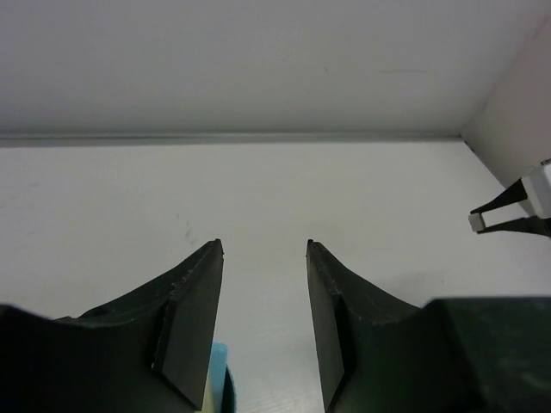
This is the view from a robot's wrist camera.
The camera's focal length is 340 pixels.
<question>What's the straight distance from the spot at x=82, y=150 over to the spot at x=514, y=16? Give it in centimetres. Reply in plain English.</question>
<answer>Taking depth into account, the spot at x=82, y=150 and the spot at x=514, y=16 are 93.8 cm apart.</answer>
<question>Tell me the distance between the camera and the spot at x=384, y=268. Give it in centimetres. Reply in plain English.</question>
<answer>Seen from the camera, the spot at x=384, y=268 lies at a depth of 57.6 cm.</answer>
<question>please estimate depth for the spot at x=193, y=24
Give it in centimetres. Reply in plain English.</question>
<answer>Along the camera's viewing axis, the spot at x=193, y=24 is 56.8 cm out.</answer>
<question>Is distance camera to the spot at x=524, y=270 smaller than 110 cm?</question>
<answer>Yep.</answer>
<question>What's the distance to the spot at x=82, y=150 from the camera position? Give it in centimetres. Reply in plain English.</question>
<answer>The estimated depth of the spot at x=82, y=150 from the camera is 60.8 cm.</answer>
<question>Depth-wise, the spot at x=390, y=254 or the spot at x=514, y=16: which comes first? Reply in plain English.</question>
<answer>Between the spot at x=390, y=254 and the spot at x=514, y=16, the one more in the foreground is the spot at x=390, y=254.</answer>
